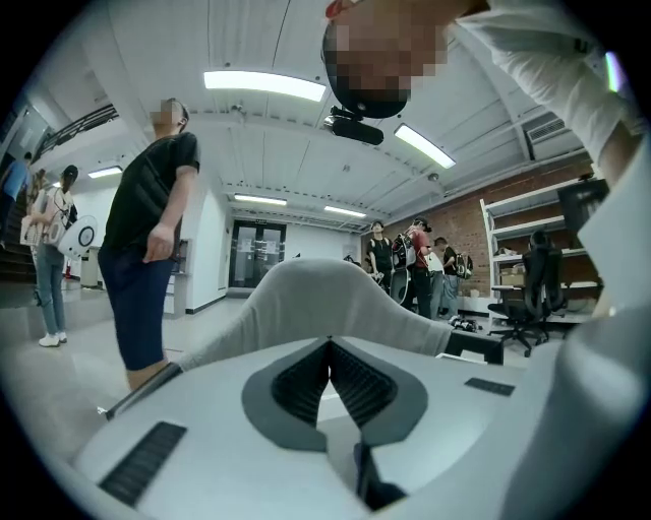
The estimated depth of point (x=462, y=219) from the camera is 8.5 feet.
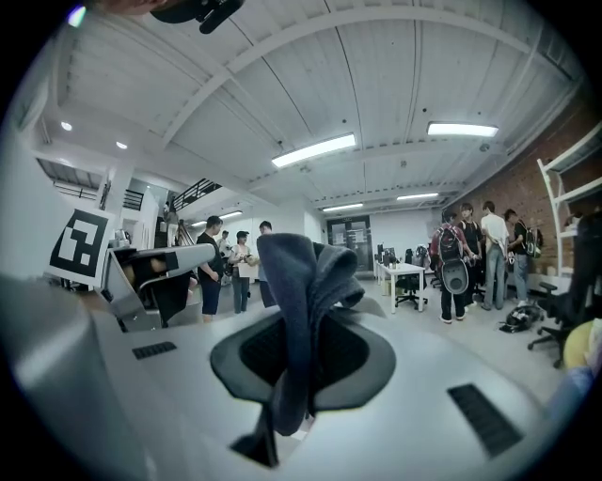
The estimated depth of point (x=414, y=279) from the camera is 7.2 feet.
